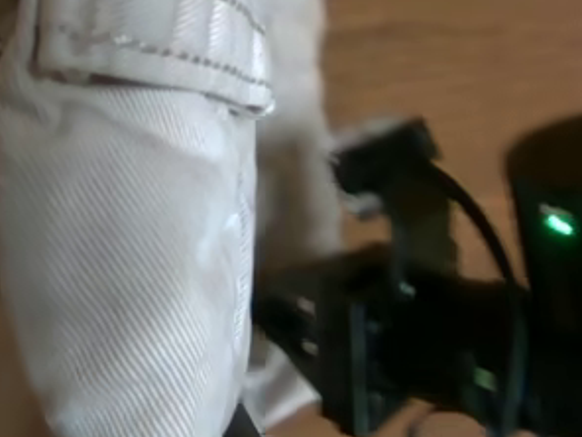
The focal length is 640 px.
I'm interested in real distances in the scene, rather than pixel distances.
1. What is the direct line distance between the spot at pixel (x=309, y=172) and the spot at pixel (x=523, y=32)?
22.7 centimeters
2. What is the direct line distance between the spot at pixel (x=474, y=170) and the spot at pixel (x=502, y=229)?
5.8 centimeters
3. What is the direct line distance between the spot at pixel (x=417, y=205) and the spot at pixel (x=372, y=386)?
7.9 centimeters
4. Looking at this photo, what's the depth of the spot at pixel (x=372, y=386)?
28.4 centimeters
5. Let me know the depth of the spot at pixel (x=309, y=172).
39.2 centimeters
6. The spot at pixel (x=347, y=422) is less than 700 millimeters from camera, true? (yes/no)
yes
